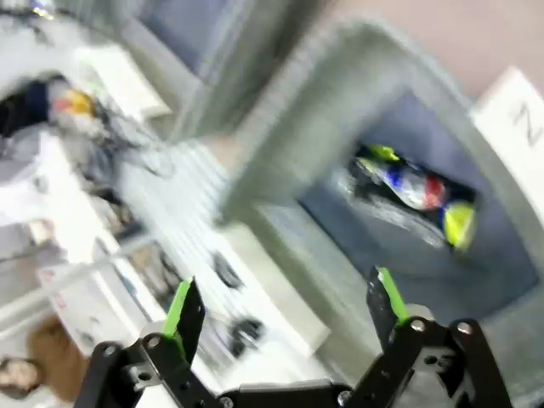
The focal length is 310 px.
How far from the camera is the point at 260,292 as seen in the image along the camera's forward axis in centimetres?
26.8

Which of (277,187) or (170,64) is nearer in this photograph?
(277,187)

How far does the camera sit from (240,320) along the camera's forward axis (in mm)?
727

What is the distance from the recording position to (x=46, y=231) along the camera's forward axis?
0.97 m

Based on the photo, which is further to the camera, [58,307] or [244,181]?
[58,307]

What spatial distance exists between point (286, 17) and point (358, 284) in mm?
264

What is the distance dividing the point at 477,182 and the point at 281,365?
0.33m

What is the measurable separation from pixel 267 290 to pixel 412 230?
14.4cm

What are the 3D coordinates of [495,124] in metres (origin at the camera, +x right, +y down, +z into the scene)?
(0.119, -0.046, 0.132)

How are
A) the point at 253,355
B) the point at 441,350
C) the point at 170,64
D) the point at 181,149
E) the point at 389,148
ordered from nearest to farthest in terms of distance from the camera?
the point at 441,350
the point at 389,148
the point at 170,64
the point at 253,355
the point at 181,149

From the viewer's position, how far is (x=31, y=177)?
0.87 m

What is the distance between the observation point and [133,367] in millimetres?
89

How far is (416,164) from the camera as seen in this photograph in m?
0.24

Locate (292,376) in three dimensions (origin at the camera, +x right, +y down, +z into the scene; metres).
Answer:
(0.027, 0.225, 0.375)

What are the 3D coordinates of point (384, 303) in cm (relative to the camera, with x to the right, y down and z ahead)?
(4.6, 3.9, 11.9)

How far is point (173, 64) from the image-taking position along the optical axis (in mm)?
357

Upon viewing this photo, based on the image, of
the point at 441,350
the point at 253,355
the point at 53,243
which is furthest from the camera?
the point at 53,243

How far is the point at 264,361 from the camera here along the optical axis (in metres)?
0.39

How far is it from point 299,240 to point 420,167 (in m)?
0.15

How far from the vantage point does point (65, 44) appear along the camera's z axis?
1.715ft

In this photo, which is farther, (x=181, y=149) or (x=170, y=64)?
(x=181, y=149)

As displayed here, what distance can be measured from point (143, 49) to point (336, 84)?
0.29m

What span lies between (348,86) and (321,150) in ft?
0.22
